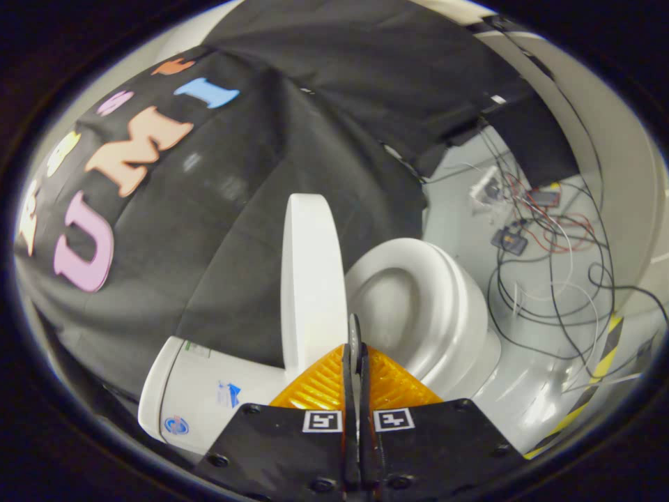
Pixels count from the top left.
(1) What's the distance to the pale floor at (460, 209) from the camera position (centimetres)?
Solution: 110.0
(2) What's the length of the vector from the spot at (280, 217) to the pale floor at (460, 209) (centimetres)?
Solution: 94.6
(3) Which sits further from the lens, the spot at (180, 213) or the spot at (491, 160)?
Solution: spot at (491, 160)
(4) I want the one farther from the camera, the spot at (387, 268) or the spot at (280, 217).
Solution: spot at (280, 217)
